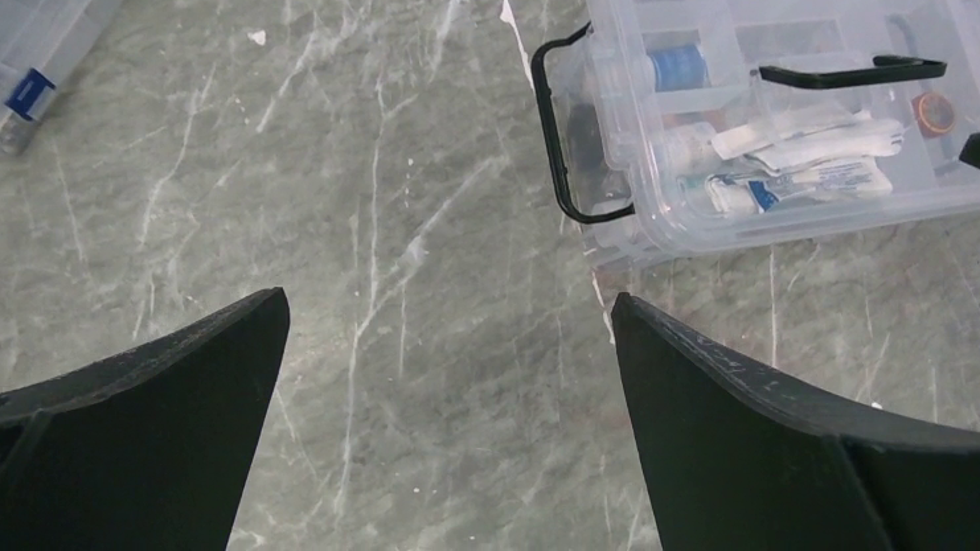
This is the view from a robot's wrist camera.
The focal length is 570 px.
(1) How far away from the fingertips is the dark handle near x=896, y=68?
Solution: 10 in.
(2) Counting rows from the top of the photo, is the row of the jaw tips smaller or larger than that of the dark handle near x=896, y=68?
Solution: Larger.
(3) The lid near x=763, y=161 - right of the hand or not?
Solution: Yes.
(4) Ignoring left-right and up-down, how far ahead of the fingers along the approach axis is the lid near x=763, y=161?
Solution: 5 in.
